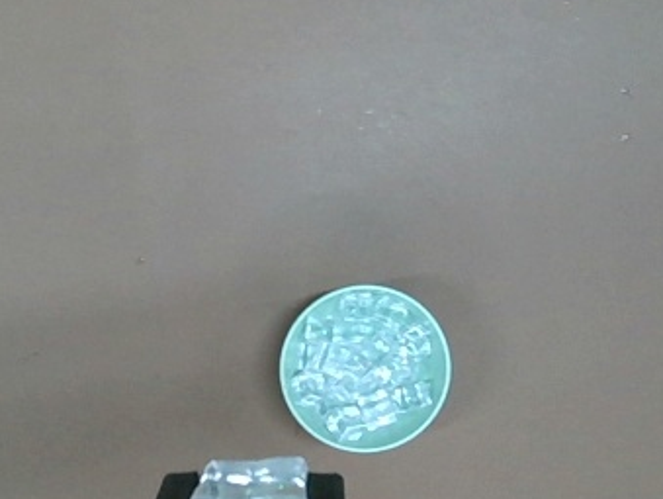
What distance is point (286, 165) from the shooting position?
2.066 ft

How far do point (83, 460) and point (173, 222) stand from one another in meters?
0.222

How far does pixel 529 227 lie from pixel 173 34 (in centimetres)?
33.7

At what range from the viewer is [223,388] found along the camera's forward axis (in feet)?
2.116

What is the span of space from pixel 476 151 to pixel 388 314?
0.155 meters

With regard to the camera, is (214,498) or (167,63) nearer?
(214,498)

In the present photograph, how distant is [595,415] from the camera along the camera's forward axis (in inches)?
25.95

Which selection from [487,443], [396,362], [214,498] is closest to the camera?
[214,498]

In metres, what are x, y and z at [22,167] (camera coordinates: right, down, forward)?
(-0.259, -0.069, 0.621)

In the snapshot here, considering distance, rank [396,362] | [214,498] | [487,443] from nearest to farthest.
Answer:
[214,498] < [396,362] < [487,443]

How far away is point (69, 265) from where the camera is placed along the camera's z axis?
63.0cm

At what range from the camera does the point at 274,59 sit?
2.037 feet

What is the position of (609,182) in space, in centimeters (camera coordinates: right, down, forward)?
(23.2, -5.6, 64.1)

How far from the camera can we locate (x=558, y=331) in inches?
25.64

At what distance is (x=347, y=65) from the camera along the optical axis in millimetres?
624

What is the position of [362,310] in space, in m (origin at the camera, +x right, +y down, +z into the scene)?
(0.024, 0.048, 0.608)

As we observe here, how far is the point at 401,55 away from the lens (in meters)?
0.625

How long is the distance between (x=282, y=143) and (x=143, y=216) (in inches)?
5.16

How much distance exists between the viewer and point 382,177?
0.634 meters

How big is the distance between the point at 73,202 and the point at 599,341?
46.0cm

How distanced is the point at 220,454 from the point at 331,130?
29.3 centimetres

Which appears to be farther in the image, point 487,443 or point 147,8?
point 487,443
